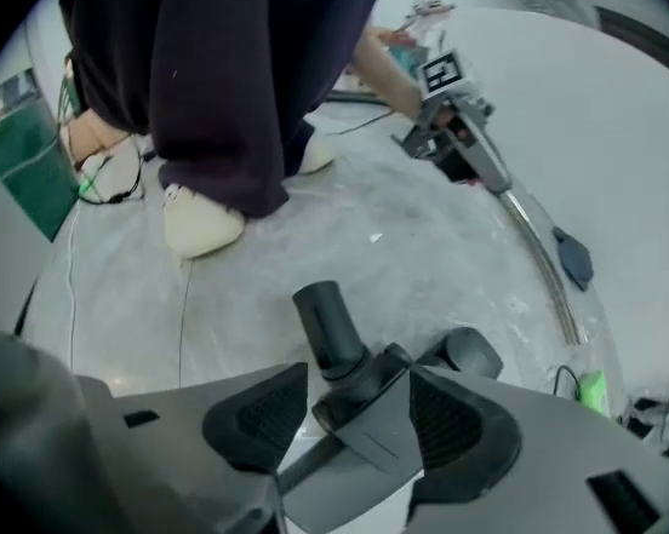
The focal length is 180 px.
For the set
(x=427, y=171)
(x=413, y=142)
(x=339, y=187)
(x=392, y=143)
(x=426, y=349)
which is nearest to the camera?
(x=426, y=349)

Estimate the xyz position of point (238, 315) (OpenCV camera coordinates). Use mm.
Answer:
(-110, 54, 195)

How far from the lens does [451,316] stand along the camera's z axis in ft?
0.628

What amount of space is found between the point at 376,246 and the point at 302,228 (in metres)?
0.107

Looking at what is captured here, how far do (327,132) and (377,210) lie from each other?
0.343 m

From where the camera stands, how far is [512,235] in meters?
0.269

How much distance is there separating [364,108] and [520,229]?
0.722 meters

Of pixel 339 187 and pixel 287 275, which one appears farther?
pixel 339 187

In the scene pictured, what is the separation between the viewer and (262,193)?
0.709 feet

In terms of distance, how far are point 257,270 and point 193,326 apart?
4.10 inches

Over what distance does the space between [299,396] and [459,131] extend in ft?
0.973

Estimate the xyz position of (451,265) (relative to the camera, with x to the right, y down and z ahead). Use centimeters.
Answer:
(16.5, -0.3, 22.9)

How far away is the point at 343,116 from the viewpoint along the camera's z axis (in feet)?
1.766

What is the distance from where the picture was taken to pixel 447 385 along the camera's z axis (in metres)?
0.057

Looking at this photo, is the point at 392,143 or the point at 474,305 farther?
the point at 392,143

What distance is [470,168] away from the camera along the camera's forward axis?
201 mm

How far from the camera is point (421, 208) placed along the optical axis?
0.289 metres

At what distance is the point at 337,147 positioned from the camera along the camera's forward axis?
400mm

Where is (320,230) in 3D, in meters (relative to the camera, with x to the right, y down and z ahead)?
(-0.020, -0.051, 0.258)

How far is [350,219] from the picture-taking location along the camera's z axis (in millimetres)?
270

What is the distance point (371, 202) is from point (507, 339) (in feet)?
0.946

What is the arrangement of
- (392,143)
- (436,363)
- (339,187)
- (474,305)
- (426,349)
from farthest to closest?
1. (392,143)
2. (339,187)
3. (474,305)
4. (426,349)
5. (436,363)

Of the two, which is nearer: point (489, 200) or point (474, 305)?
point (474, 305)
